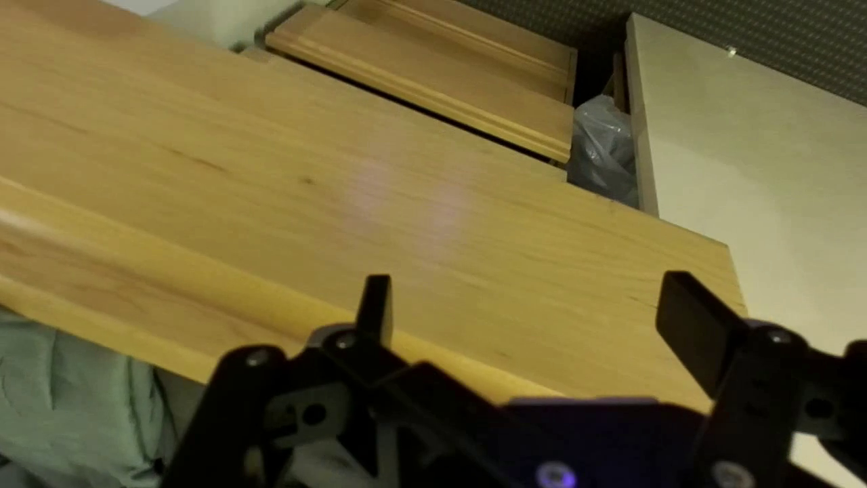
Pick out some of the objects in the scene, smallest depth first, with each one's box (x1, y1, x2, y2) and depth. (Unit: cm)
green fabric: [0, 308, 168, 488]; 24.4 cm
wooden drawer: [266, 0, 575, 162]; 105.6 cm
clear plastic bag: [567, 95, 639, 208]; 107.7 cm

